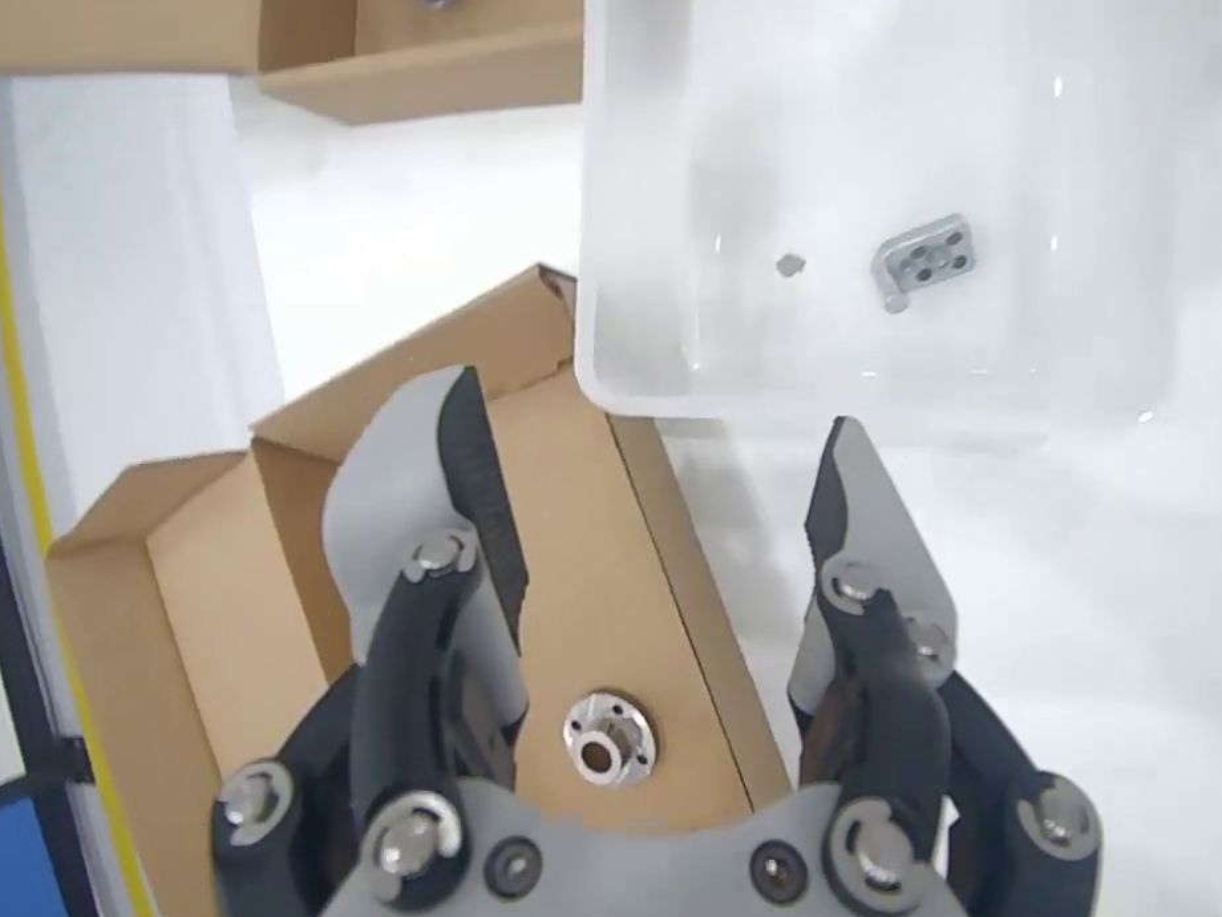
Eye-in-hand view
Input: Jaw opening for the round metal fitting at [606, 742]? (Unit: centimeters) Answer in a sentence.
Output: In reality, the round metal fitting at [606, 742] is 4.9 centimeters wide.
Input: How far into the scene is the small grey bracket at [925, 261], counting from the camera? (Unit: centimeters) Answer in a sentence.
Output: Along the camera's viewing axis, the small grey bracket at [925, 261] is 28.0 centimeters out.
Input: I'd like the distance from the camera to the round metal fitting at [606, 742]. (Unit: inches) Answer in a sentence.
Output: In camera coordinates, the round metal fitting at [606, 742] has a depth of 13.1 inches.
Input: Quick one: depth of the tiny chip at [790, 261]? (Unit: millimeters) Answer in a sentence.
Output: Measured from the camera, the tiny chip at [790, 261] is 303 millimeters away.
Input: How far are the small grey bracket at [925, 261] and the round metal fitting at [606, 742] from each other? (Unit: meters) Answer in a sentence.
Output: Between the small grey bracket at [925, 261] and the round metal fitting at [606, 742], the distance is 0.284 meters.
